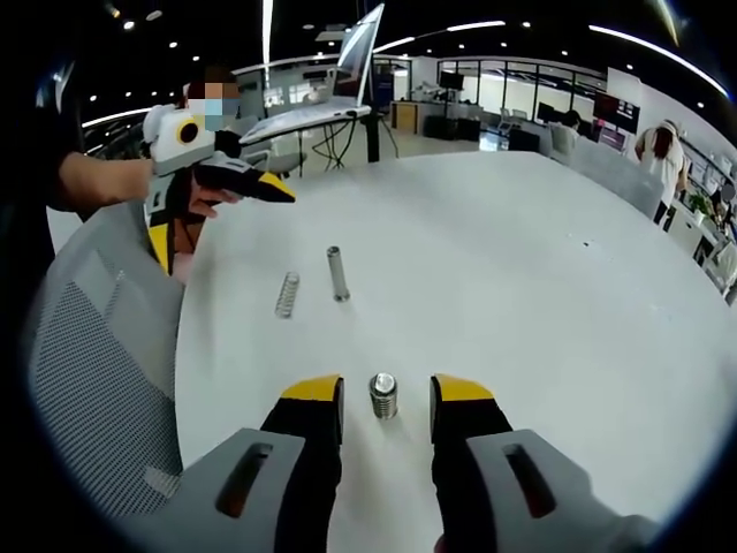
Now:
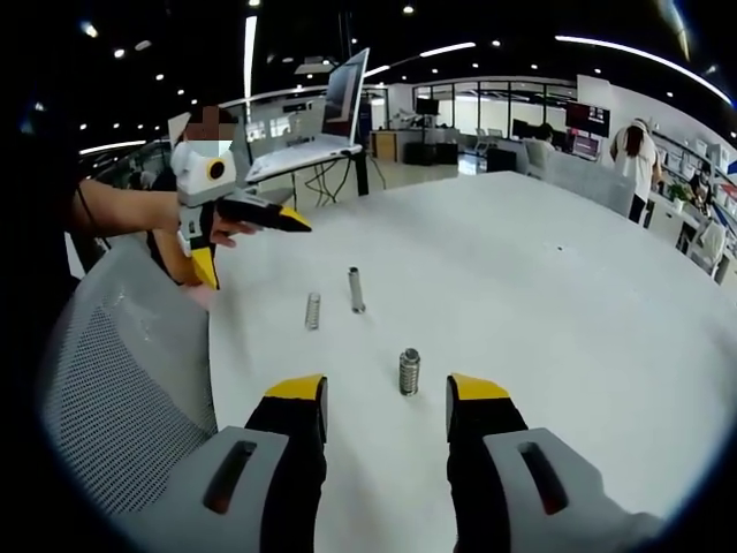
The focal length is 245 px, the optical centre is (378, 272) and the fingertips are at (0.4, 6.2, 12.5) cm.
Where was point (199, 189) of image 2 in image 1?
[169, 155]
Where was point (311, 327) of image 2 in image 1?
[282, 314]
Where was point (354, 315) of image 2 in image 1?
[335, 303]
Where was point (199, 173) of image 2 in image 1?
[168, 137]
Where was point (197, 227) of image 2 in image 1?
[162, 199]
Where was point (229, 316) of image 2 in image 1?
[202, 291]
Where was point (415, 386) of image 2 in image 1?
[392, 410]
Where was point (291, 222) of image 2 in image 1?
[273, 191]
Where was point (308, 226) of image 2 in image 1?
[291, 196]
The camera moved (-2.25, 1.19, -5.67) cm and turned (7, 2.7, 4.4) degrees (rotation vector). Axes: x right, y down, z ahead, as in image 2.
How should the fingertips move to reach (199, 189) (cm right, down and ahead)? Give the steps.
Same point in image 1: (169, 155)
Lens distortion: too large to triangulate
Depth by eye ≈ 19.9 cm
Right of the camera ≈ -19.1 cm
Down from the camera ≈ -8.9 cm
Offset = (right, down, depth) - fingertips = (-19.1, -8.9, 19.9) - (0.4, 6.2, 12.5) = (-19.5, -15.1, 7.4) cm
If I closed now, would that point be between the fingertips? no
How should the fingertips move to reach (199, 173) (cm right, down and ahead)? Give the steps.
Same point in image 1: (168, 137)
Lens distortion: too large to triangulate
Depth by eye ≈ 19.4 cm
Right of the camera ≈ -19.1 cm
Down from the camera ≈ -10.6 cm
Offset = (right, down, depth) - fingertips = (-19.1, -10.6, 19.4) - (0.4, 6.2, 12.5) = (-19.5, -16.8, 6.9) cm
If I closed now, would that point be between the fingertips? no
